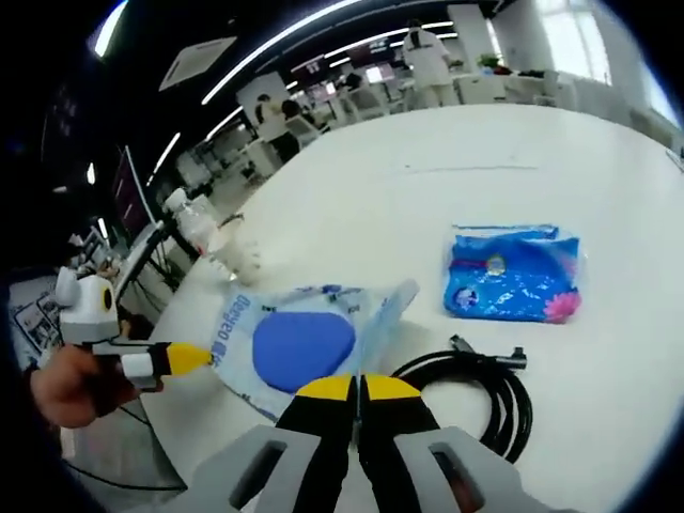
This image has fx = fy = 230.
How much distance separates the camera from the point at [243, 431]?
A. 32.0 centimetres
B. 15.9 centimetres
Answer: B. 15.9 centimetres
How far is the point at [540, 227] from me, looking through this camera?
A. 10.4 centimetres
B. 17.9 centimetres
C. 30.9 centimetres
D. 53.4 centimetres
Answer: B. 17.9 centimetres
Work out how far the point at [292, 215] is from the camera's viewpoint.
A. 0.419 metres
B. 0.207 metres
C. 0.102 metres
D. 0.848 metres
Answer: A. 0.419 metres
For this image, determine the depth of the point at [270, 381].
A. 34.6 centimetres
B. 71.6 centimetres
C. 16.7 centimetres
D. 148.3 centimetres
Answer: C. 16.7 centimetres
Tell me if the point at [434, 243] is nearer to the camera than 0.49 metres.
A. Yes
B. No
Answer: A. Yes
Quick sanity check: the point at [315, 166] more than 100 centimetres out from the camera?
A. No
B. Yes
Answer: A. No
